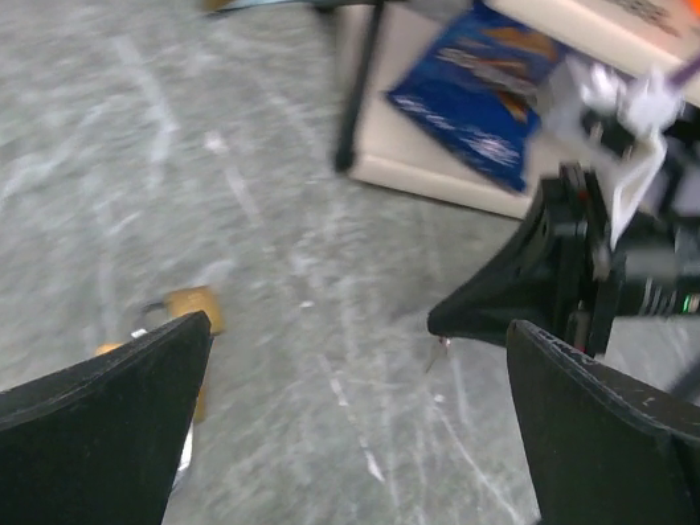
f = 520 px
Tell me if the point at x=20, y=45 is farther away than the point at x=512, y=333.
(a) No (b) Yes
b
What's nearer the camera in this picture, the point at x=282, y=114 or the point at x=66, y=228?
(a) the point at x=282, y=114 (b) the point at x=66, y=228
b
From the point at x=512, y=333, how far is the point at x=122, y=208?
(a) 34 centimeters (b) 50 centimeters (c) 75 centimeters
a
